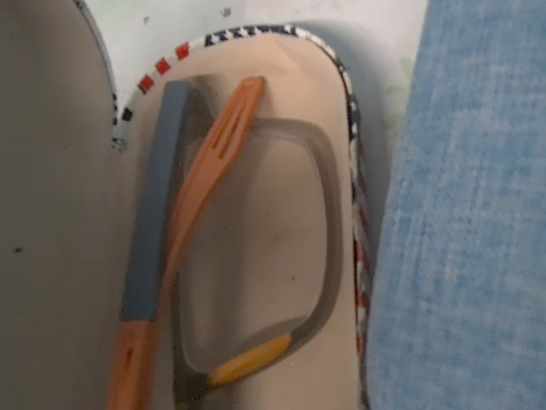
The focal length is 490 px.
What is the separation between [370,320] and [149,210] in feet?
0.214

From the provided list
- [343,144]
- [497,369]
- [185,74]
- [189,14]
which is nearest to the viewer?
[497,369]

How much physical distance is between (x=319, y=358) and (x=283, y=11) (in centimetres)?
9.0

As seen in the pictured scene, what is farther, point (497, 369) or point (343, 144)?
point (343, 144)

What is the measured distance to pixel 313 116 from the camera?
0.119 m

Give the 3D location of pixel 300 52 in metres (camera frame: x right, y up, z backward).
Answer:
(0.007, 0.034, -0.118)

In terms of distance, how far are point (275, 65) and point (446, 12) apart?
0.050m

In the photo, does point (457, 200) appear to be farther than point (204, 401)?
No

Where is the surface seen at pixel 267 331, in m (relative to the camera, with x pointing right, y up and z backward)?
(0.000, -0.026, -0.113)

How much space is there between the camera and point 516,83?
0.227 feet

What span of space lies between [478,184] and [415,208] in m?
0.010

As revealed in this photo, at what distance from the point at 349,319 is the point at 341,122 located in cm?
4.1

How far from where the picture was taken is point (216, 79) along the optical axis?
0.131 metres

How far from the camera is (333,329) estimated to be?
4.16 inches

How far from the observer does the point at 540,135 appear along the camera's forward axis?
65 millimetres

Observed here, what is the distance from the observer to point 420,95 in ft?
0.269

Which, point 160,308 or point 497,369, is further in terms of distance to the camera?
point 160,308

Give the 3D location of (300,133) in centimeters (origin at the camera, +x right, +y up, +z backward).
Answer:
(0.8, 1.6, -12.1)

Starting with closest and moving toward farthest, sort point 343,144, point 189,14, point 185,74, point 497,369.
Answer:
point 497,369
point 343,144
point 185,74
point 189,14

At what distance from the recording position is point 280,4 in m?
0.144

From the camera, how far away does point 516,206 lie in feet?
0.213

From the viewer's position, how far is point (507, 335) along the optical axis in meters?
0.061

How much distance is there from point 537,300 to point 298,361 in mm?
59
